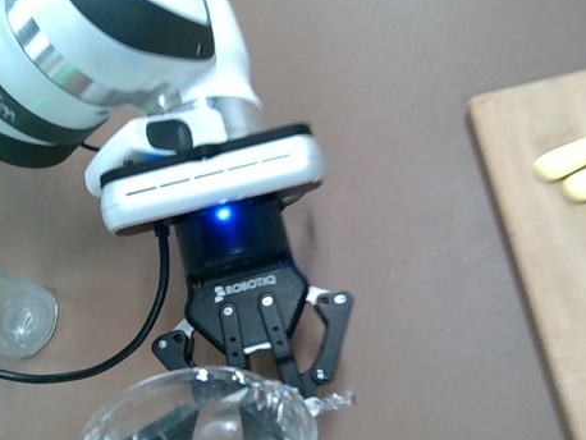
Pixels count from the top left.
The distance between the camera and the point at (445, 383) comes out to 37 centimeters.
The distance between the camera and the point at (575, 186) comes out to 38 centimeters.
The distance between the camera and the point at (366, 95) comes out to 48 centimeters.
The distance between the camera and the point at (493, 243) comes out to 40 centimeters.
The distance between the camera and the point at (85, 276) comes out to 47 centimeters.
The distance between the camera and the point at (67, 224) comes out to 50 centimeters.
